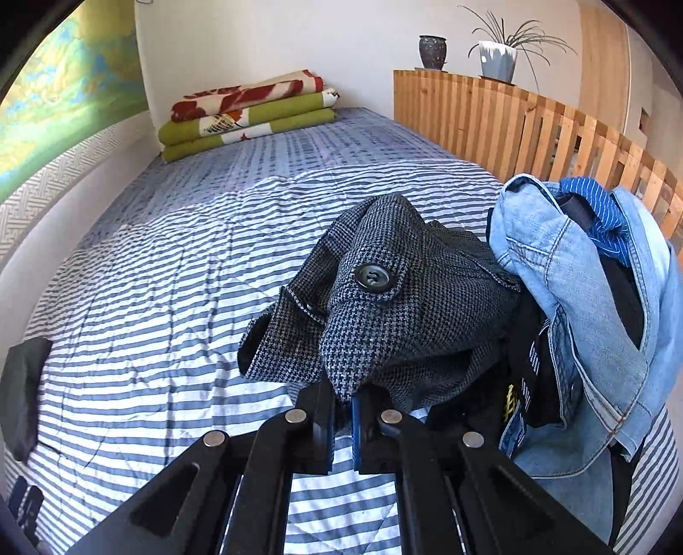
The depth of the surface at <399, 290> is 107 millimetres.
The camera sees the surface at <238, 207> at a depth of 486 millimetres.
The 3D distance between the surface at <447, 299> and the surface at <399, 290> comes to 28 millimetres.
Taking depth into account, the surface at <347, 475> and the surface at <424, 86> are 1153 millimetres apart.
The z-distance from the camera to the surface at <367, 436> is 72 millimetres.
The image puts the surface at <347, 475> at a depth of 182 millimetres.
